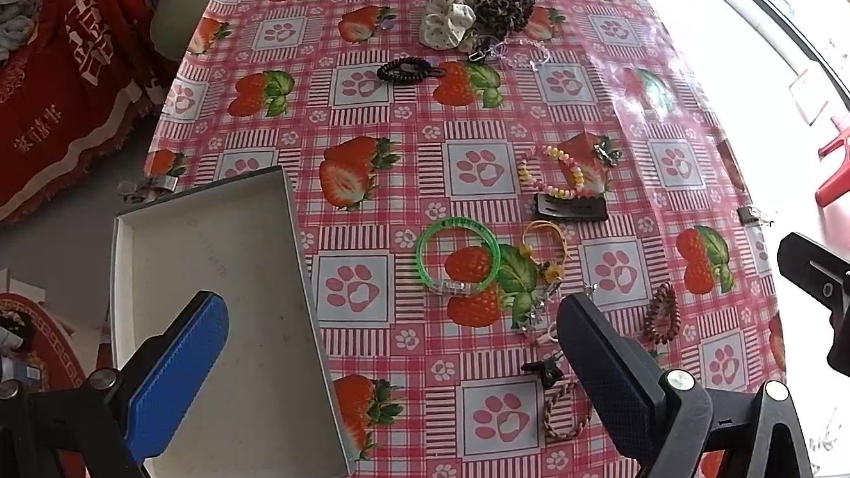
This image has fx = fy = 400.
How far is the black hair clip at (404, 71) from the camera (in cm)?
49.6
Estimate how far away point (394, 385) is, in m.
0.304
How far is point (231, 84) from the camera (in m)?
0.492
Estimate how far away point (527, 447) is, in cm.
26.7
